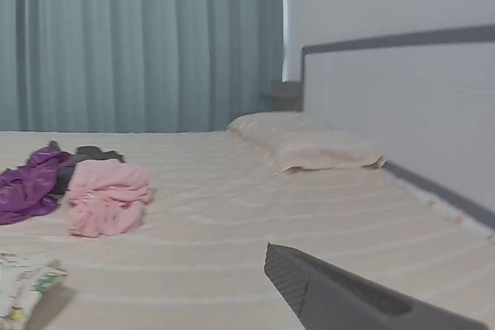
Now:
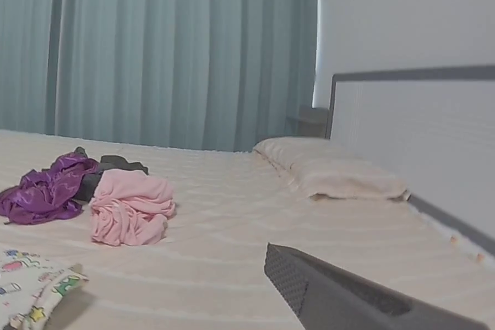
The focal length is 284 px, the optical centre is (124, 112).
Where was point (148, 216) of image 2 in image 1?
[125, 204]
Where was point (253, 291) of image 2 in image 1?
[234, 270]
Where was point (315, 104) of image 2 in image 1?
[286, 78]
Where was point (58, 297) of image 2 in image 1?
[37, 295]
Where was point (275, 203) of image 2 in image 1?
[252, 179]
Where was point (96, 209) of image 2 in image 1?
[72, 202]
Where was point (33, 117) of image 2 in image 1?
[6, 115]
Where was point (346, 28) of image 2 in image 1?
[311, 1]
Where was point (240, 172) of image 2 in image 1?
[216, 151]
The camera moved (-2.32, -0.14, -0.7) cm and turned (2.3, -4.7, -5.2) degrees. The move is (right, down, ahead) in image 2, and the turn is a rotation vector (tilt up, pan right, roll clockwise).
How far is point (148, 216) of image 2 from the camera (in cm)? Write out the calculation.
In image 1: (125, 204)
Lens distortion: small
With the camera's turn undone = (125, 204) rotated by (-2.3, 4.7, 5.2) degrees = (139, 218)
Parallax in x = 139 - 148 = -9 px, too small to triangulate
Depth by eye ≈ 65.5 cm
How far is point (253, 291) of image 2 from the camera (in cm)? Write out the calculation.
In image 1: (234, 270)
Lens distortion: too large to triangulate
Depth by eye ≈ 40.3 cm
